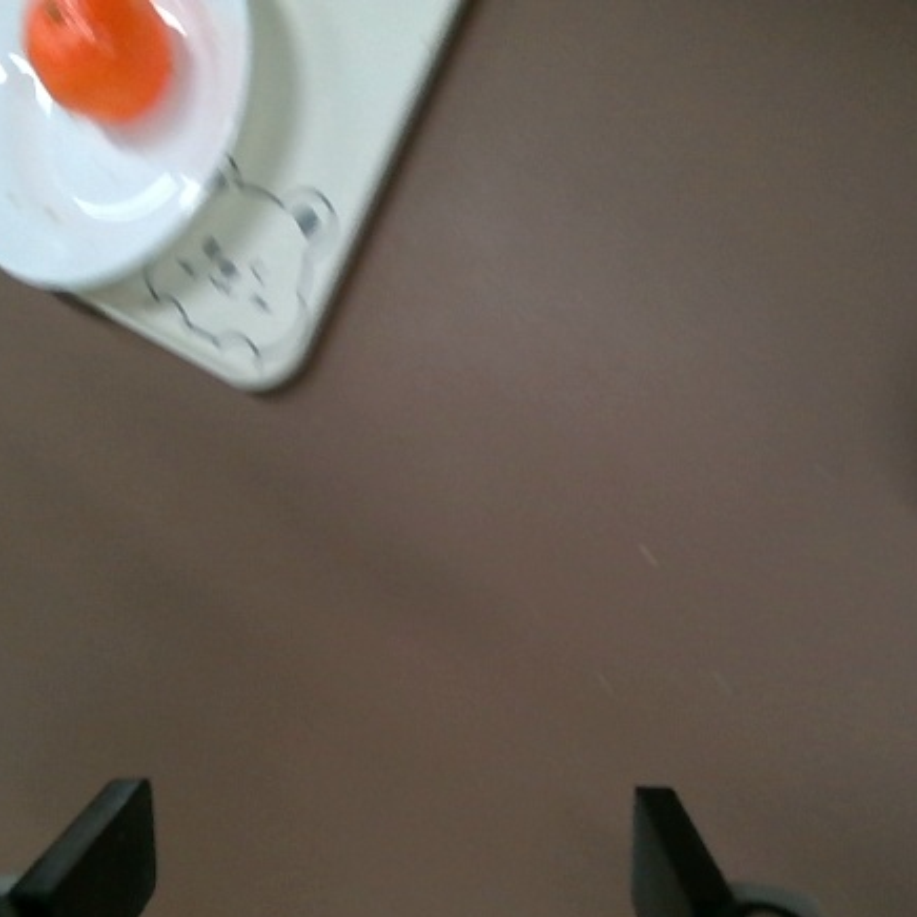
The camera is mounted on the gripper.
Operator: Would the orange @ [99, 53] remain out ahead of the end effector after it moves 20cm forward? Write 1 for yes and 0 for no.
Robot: 1
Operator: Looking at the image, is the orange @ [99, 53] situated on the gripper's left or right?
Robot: left
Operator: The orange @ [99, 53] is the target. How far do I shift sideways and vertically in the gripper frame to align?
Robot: 17.3cm left, then 26.7cm up
